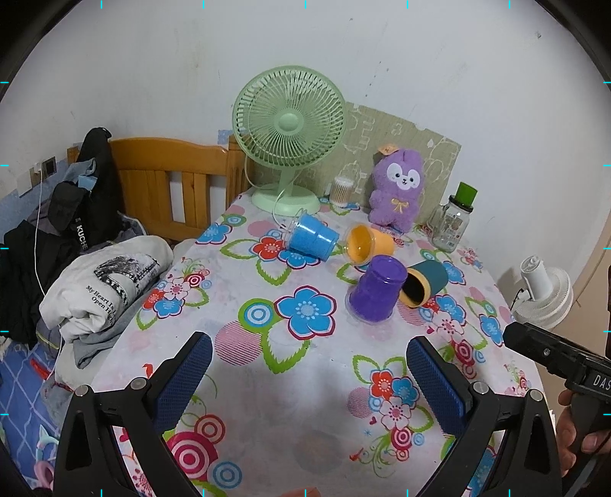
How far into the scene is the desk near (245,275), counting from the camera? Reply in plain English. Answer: It's roughly 349 millimetres from the lens.
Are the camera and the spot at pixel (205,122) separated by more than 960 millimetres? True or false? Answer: False.
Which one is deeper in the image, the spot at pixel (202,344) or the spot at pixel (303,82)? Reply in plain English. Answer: The spot at pixel (303,82) is deeper.
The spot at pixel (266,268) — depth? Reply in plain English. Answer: Depth: 373 millimetres.
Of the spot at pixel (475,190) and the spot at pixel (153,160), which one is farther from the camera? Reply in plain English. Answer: That's the spot at pixel (153,160).
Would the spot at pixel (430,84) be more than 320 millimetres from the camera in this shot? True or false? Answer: True.
